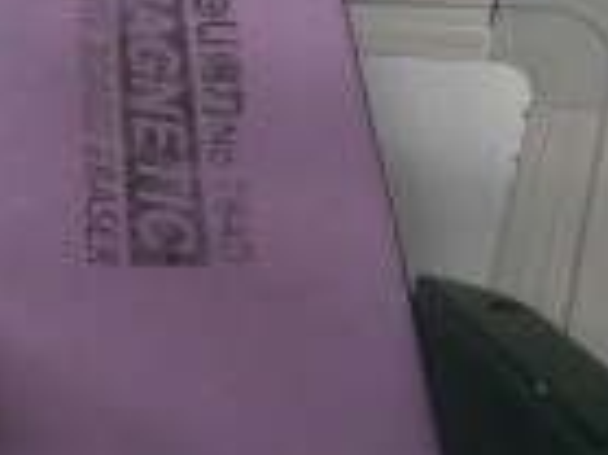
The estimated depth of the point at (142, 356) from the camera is 8.8 cm.
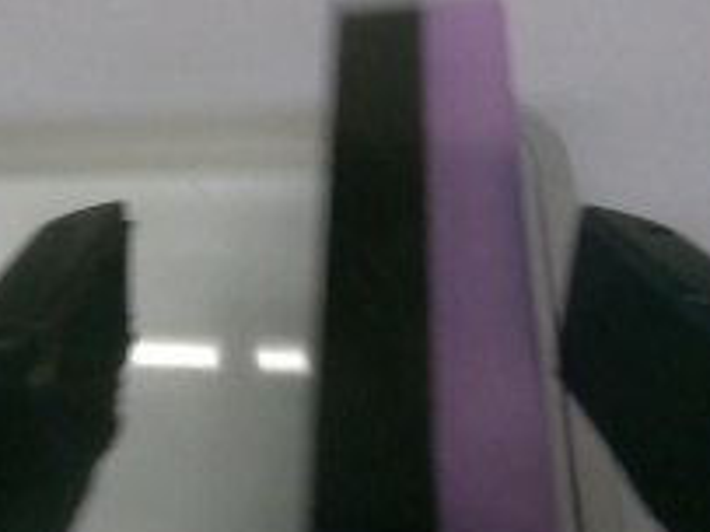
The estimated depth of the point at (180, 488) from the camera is 14.1 cm.
